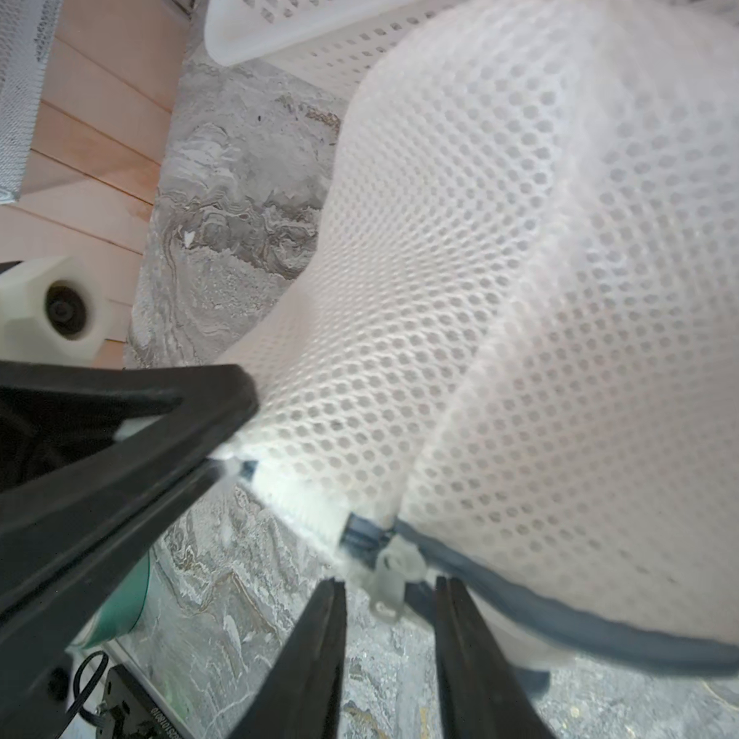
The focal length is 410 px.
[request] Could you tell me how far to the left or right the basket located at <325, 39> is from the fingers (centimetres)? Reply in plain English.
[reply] The horizontal offset in the image from the tool tip to the basket located at <325, 39> is 3.8 centimeters left.
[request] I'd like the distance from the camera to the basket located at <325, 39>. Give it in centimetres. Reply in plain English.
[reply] Looking through the camera, the basket located at <325, 39> is about 21.5 centimeters away.
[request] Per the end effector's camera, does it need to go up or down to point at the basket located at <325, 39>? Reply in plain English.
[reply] For the jaws to point directly at the basket located at <325, 39>, the camera frame direction is up.
